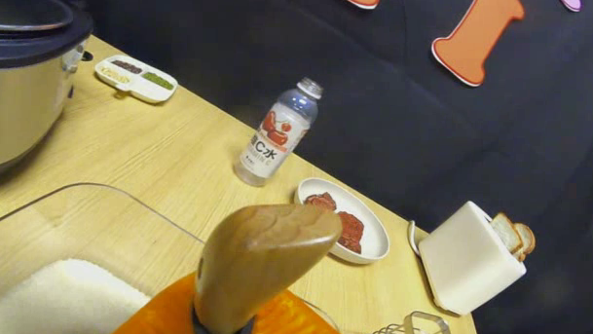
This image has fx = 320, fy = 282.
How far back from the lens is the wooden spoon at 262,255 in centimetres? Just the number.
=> 7.9
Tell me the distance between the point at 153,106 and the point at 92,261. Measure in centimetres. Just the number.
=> 38.3
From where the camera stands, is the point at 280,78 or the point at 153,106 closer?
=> point at 153,106
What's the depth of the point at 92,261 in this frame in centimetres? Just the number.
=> 21.0
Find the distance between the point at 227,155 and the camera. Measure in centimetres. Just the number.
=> 51.6
